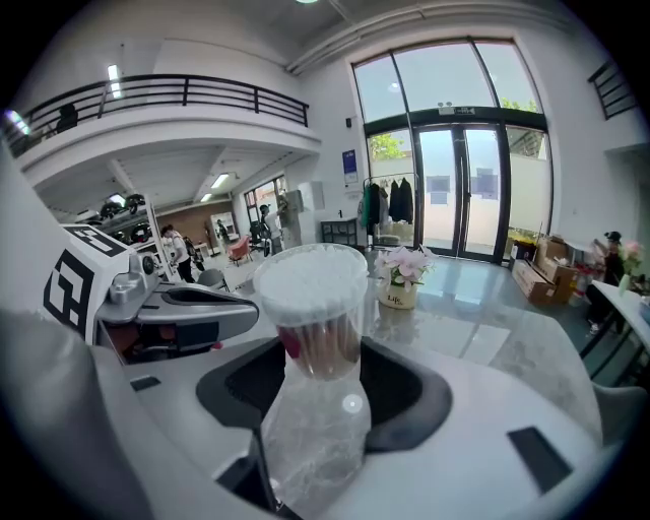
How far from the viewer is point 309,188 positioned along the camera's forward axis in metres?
3.18

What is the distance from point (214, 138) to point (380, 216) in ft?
9.59

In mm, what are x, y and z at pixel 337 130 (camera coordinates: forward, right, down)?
(2568, 285, -2767)

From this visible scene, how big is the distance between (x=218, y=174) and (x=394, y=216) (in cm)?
457.6

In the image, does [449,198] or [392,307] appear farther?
[449,198]

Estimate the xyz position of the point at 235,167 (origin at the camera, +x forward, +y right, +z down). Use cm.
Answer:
(335.6, -236.2, -260.2)

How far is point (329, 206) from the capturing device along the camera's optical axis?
3385 millimetres

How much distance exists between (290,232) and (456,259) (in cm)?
371.3

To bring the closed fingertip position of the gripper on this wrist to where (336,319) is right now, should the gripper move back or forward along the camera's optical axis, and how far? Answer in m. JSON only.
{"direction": "back", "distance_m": 0.039}

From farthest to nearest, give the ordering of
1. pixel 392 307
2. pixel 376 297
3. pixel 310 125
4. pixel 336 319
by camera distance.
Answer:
pixel 310 125 → pixel 376 297 → pixel 392 307 → pixel 336 319

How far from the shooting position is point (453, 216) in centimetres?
216.2

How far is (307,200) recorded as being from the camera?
3342mm

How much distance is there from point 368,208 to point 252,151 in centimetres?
286.1

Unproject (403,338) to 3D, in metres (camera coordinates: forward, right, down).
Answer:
(0.337, 0.199, 0.185)

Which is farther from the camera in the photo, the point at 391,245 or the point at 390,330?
the point at 391,245

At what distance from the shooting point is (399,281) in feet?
1.25

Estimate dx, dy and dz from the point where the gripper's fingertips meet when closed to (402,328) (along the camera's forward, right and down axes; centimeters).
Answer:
(26.0, 21.7, 11.8)

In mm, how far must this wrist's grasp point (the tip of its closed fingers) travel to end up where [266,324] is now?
407

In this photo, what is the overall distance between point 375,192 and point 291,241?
7.802ft

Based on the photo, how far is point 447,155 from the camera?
1.86 metres

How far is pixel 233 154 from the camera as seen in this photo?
2.66 m

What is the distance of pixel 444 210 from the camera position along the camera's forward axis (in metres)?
2.23

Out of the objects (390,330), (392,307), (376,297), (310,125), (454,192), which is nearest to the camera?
(390,330)

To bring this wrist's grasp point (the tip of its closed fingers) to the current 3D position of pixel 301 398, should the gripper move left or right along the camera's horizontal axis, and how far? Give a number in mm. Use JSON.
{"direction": "left", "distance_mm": 36}

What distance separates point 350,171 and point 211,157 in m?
2.95

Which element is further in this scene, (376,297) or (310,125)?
(310,125)

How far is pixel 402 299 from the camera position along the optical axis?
42.2 centimetres
